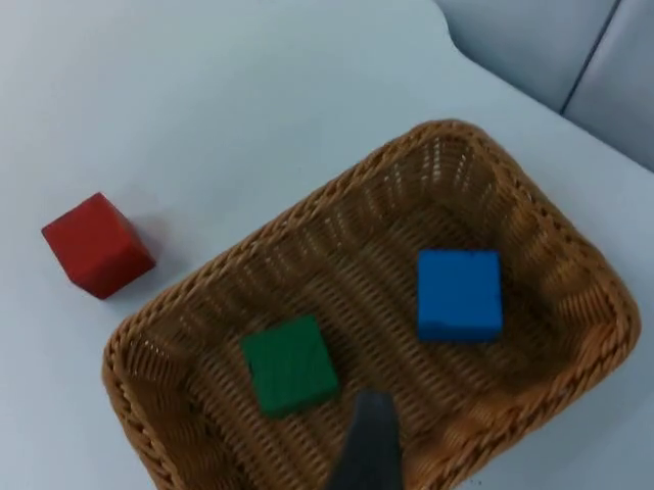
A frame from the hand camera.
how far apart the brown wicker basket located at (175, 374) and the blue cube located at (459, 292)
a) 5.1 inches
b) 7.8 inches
b
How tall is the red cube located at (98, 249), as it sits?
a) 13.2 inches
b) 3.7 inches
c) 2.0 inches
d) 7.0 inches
c
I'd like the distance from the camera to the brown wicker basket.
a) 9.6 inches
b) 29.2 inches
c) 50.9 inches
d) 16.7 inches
d
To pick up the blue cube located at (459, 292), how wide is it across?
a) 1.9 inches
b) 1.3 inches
a
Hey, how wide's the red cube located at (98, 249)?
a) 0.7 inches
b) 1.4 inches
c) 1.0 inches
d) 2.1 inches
d
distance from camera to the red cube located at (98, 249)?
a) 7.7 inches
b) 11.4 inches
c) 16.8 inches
c
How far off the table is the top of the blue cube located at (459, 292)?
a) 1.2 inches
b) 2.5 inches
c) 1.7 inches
b
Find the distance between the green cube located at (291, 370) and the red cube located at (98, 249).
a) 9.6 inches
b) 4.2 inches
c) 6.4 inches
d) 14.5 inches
c
